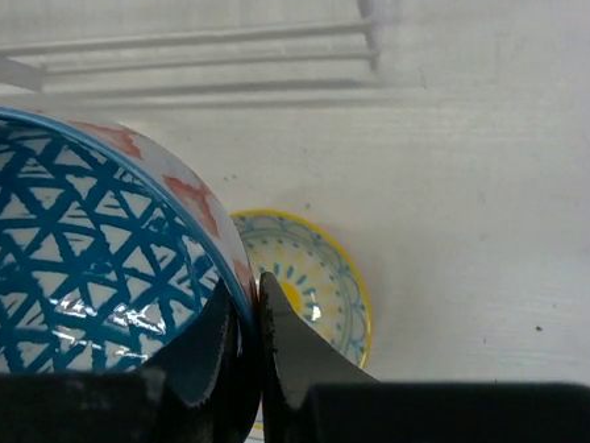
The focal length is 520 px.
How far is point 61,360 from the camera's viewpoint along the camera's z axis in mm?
164

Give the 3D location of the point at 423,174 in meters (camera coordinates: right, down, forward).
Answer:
(0.076, -0.028, 0.316)

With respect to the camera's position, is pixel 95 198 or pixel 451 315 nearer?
pixel 95 198

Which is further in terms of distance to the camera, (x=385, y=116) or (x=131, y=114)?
(x=131, y=114)

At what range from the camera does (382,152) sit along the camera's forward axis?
0.320 meters

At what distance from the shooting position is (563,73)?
11.73 inches

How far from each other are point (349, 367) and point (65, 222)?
0.373ft

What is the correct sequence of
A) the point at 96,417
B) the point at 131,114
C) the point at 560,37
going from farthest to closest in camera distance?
1. the point at 131,114
2. the point at 560,37
3. the point at 96,417

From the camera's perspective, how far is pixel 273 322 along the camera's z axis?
103 millimetres

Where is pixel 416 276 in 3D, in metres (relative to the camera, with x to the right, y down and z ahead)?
(0.073, 0.033, 0.321)

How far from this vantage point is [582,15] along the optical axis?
0.294 meters

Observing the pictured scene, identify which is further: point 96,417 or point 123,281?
point 123,281

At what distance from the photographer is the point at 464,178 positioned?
31.2 centimetres

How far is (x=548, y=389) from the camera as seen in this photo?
35mm

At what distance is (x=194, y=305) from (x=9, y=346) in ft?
0.197

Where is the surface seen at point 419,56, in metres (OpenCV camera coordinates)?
(0.074, -0.099, 0.312)

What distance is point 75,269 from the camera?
164 mm

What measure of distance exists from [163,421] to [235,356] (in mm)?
53

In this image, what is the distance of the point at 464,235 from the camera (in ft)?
1.030

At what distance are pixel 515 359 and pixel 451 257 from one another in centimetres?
6.9

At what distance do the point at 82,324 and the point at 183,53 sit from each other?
0.229 meters

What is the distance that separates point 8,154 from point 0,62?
0.504 ft

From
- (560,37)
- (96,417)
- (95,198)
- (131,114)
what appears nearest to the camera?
(96,417)
